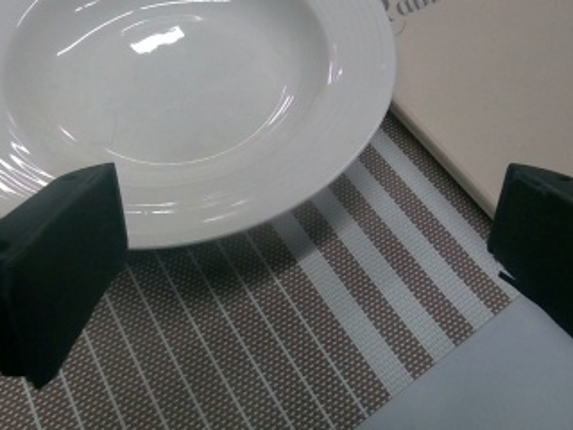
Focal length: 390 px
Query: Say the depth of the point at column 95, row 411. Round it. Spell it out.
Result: fourteen centimetres
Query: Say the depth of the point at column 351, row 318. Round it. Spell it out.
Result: sixteen centimetres
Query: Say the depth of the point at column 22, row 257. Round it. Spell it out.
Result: six centimetres
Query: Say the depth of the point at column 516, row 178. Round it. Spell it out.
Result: eight centimetres
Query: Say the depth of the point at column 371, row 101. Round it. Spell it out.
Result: seventeen centimetres
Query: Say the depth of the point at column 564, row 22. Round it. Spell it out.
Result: twenty-four centimetres
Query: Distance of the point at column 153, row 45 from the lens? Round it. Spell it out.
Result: twenty-two centimetres
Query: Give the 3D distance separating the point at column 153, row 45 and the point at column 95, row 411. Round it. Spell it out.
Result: eighteen centimetres
